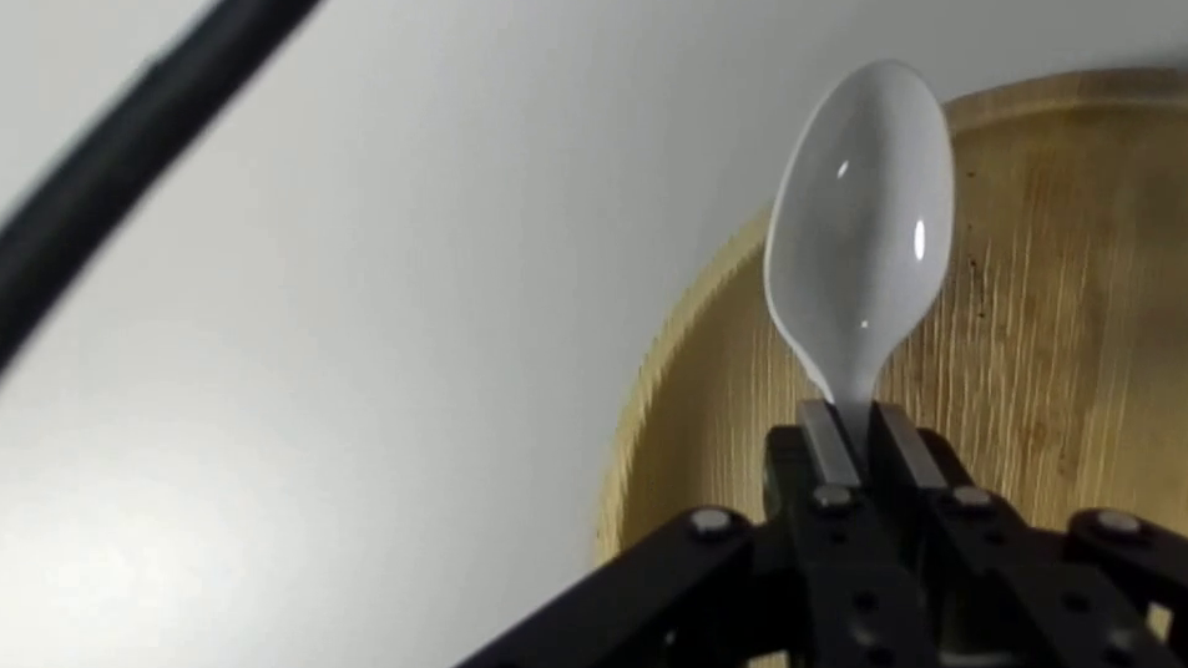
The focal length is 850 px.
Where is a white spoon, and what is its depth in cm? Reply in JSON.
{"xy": [860, 224], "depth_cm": 16.9}
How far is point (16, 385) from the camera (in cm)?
29.4
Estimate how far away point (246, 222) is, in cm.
27.8
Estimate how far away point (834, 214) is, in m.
0.169
